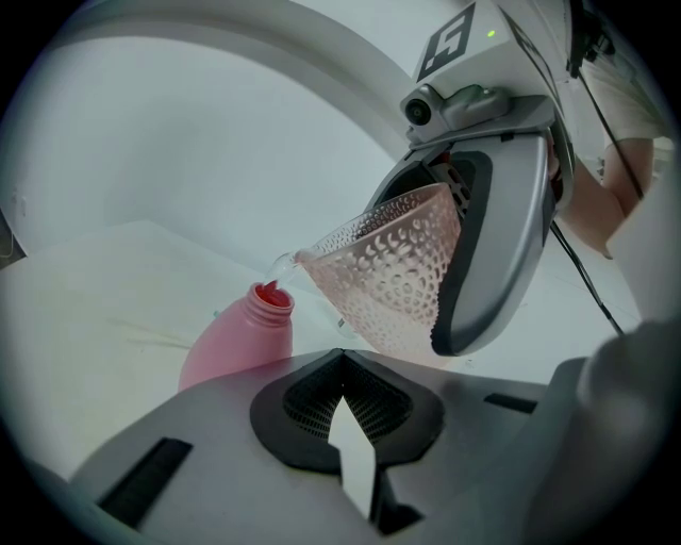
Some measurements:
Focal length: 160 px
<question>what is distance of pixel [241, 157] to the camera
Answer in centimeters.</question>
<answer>35 cm.</answer>
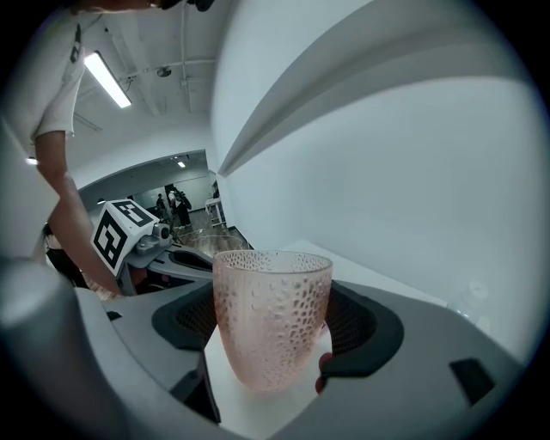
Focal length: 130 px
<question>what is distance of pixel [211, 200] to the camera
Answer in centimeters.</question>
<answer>404 cm.</answer>
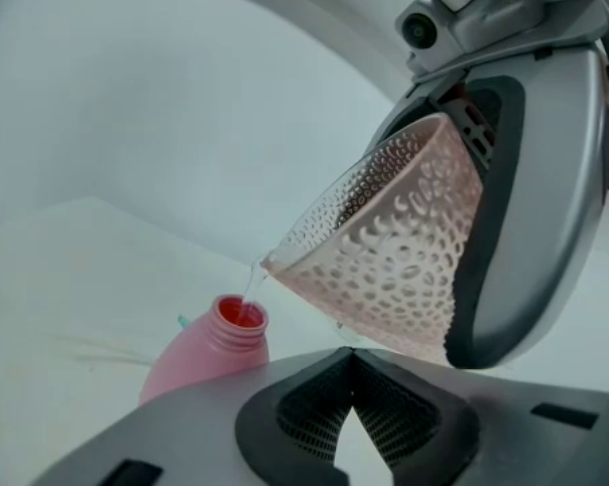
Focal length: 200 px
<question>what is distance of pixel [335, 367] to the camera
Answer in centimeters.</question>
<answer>8 cm.</answer>
